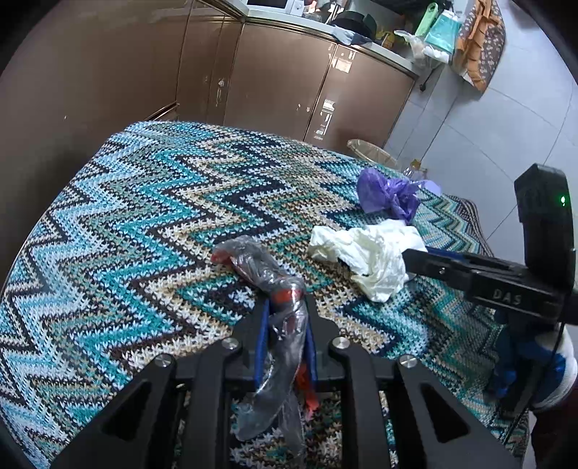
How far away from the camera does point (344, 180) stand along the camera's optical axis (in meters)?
0.237

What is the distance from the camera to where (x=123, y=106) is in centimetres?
24.1

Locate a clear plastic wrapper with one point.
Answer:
[252, 260]

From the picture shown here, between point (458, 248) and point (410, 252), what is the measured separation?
0.529ft

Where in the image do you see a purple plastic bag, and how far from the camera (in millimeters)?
(386, 196), 182 millimeters

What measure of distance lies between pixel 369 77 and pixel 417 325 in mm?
1152

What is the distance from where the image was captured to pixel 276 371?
0.090 meters

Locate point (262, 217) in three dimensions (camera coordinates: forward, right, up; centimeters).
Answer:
(16.9, -1.8, 1.9)

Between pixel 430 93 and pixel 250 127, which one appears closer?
pixel 430 93

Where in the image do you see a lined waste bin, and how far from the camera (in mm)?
(372, 153), 1023 mm

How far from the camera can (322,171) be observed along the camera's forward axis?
23.6 cm

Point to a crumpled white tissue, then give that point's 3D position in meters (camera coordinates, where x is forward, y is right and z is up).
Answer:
(365, 252), at (0.144, 0.054, -0.007)

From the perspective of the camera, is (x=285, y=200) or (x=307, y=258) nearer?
(x=307, y=258)

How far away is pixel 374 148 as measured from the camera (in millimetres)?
1014

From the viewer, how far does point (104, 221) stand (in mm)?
124

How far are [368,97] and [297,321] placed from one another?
119.4cm

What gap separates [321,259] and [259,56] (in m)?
1.085

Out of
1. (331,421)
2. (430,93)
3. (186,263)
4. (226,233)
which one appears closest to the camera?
(331,421)

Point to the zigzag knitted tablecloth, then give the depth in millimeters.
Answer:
(144,216), 139 millimeters

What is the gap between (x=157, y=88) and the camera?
1.057ft

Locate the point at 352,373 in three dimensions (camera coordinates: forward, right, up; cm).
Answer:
(6.2, 2.2, -4.4)

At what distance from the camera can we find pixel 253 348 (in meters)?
0.079
